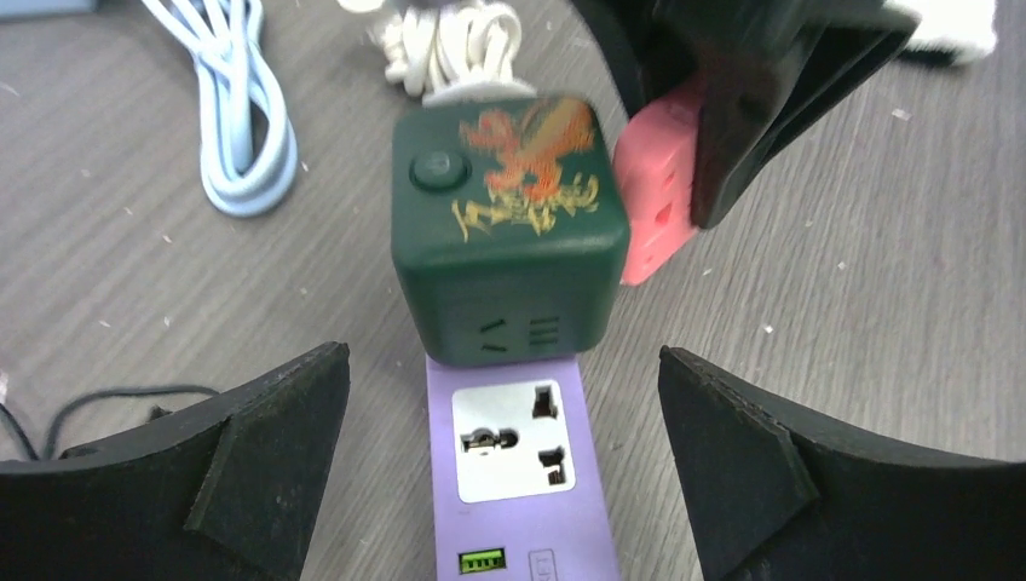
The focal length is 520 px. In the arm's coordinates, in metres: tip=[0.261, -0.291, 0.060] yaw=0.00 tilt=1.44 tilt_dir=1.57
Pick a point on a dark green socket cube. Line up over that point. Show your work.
Dark green socket cube: at (511, 230)
Spot straight below the gripper: (504, 356)
Gap right in the image ~ 0.003 m
Gap up in the image ~ 0.010 m
Image right, in the arm's axes = (cos(yaw), sin(yaw)) = (cos(0.00), sin(0.00)) = (1.000, 0.000)
Image up, in the arm's axes = (-sin(yaw), cos(yaw)) = (0.000, 1.000)
Move = gap right * image right + gap up * image up = 0.003 * (1.000, 0.000) + 0.010 * (0.000, 1.000) = (0.003, 0.010) m
Goal = tip + move = (0.261, -0.291) + (0.003, 0.010) = (0.264, -0.281) m
Distance to move = sqrt(0.003**2 + 0.010**2) = 0.010 m
Lined up before the move (within 0.02 m)? 0.010 < 0.02, so yes
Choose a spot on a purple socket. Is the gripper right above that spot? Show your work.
Purple socket: at (549, 533)
Spot straight below the gripper: (504, 356)
Gap right in the image ~ 0.012 m
Gap up in the image ~ -0.044 m
Image right, in the arm's axes = (cos(yaw), sin(yaw)) = (cos(0.00), sin(0.00)) = (1.000, 0.000)
Image up, in the arm's axes = (-sin(yaw), cos(yaw)) = (0.000, 1.000)
Move = gap right * image right + gap up * image up = 0.012 * (1.000, 0.000) + (-0.044) * (0.000, 1.000) = (0.012, -0.044) m
Goal = tip + move = (0.261, -0.291) + (0.012, -0.044) = (0.273, -0.335) m
Distance to move = sqrt(0.012**2 + (-0.044)**2) = 0.046 m
Lined up (within 0.02 m)? 0.046 >= 0.02, so no
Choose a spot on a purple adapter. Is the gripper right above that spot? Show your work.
Purple adapter: at (522, 517)
Spot straight below the gripper: (504, 356)
Gap right in the image ~ 0.005 m
Gap up in the image ~ -0.040 m
Image right, in the arm's axes = (cos(yaw), sin(yaw)) = (cos(0.00), sin(0.00)) = (1.000, 0.000)
Image up, in the arm's axes = (-sin(yaw), cos(yaw)) = (0.000, 1.000)
Move = gap right * image right + gap up * image up = 0.005 * (1.000, 0.000) + (-0.040) * (0.000, 1.000) = (0.005, -0.040) m
Goal = tip + move = (0.261, -0.291) + (0.005, -0.040) = (0.266, -0.331) m
Distance to move = sqrt(0.005**2 + (-0.040)**2) = 0.040 m
Lined up (within 0.02 m)? 0.040 >= 0.02, so no
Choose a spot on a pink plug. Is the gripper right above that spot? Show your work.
Pink plug: at (657, 145)
Spot straight below the gripper: (504, 356)
Gap right in the image ~ 0.043 m
Gap up in the image ~ 0.043 m
Image right, in the arm's axes = (cos(yaw), sin(yaw)) = (cos(0.00), sin(0.00)) = (1.000, 0.000)
Image up, in the arm's axes = (-sin(yaw), cos(yaw)) = (0.000, 1.000)
Move = gap right * image right + gap up * image up = 0.043 * (1.000, 0.000) + 0.043 * (0.000, 1.000) = (0.043, 0.043) m
Goal = tip + move = (0.261, -0.291) + (0.043, 0.043) = (0.304, -0.248) m
Distance to move = sqrt(0.043**2 + 0.043**2) = 0.061 m
Lined up (within 0.02 m)? 0.061 >= 0.02, so no
